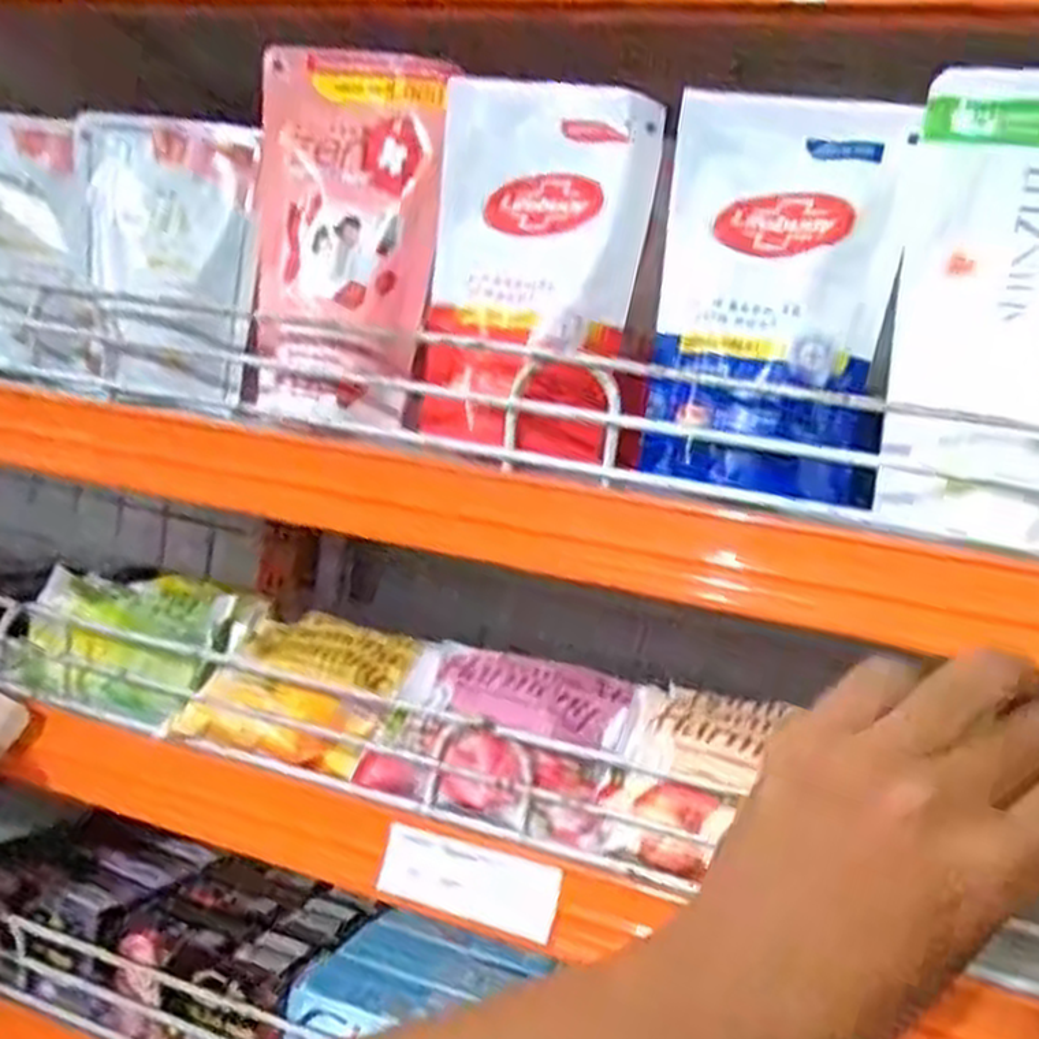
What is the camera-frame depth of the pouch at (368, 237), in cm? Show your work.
Edges: (361, 51), (322, 420)
True size parallel to the image plane ≈ 15.6 cm
Size in the image = √((361 - 322)² + (420 - 51)²) = 371 px
Focal length ≈ 1080 px
Distance from the camera = focal length × true size / size in the image = 1080 × 15.6 / 371 = 45.4 cm
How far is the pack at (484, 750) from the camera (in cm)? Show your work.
Edges: (364, 754), (603, 822)
True size parallel to the image plane ≈ 10.6 cm
Size in the image = √((603 - 364)² + (822 - 754)²) = 248 px
Distance from the camera = focal length × true size / size in the image = 1080 × 10.6 / 248 = 46.2 cm
